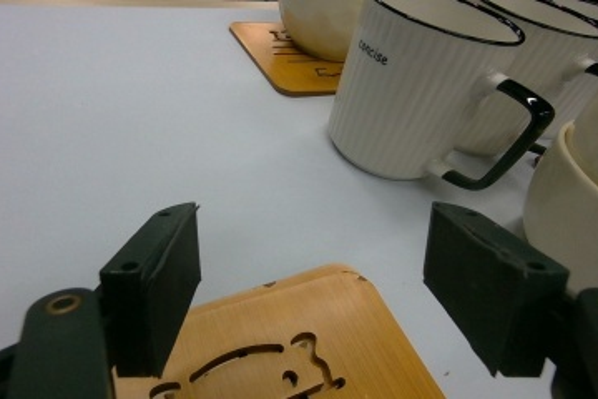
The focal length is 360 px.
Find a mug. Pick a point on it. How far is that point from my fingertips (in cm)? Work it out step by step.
Where the fingertips would meet: at (314, 223), depth ~ 11.4 cm
Mug: at (434, 47), depth ~ 17.5 cm
Ahead = object depth - fingertip depth = 17.5 - 11.4 = 6.1 cm
Right of the fingertips ~ 6.4 cm
Down from the fingertips ~ -8.2 cm
Total distance = sqrt(ahead**2 + right**2 + down**2) = sqrt(6.1**2 + 6.4**2 + (-8.2)**2) = 12.1 cm
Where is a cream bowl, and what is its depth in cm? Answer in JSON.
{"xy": [578, 226], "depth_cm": 16.6}
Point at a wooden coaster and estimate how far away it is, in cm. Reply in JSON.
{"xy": [303, 75], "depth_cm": 31.3}
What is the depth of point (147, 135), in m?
0.226
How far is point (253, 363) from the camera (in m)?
0.133
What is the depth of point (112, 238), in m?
0.169
